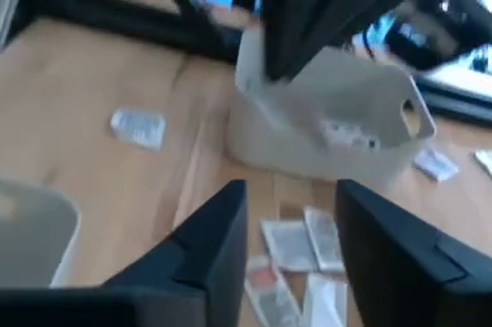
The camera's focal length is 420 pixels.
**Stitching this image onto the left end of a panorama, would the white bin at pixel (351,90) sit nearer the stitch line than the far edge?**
yes

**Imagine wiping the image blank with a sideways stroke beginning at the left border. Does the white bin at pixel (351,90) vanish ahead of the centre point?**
no

